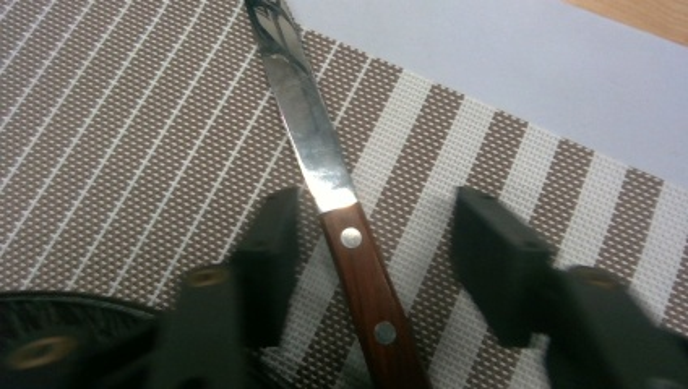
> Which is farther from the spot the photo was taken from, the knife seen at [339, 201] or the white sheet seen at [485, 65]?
Comparing the knife seen at [339, 201] with the white sheet seen at [485, 65], the object at greater depth is the white sheet.
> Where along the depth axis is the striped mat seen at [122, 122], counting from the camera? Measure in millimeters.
Measured from the camera, the striped mat seen at [122, 122] is 117 mm away.
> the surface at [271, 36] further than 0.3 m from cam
No
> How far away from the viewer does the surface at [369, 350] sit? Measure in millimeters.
In camera coordinates, the surface at [369, 350] has a depth of 86 mm.
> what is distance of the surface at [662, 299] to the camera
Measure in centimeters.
The surface at [662, 299] lies at roughly 10.4 cm from the camera.
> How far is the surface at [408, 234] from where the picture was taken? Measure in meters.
Relative to the camera, the surface at [408, 234] sits at a depth of 0.108 m.
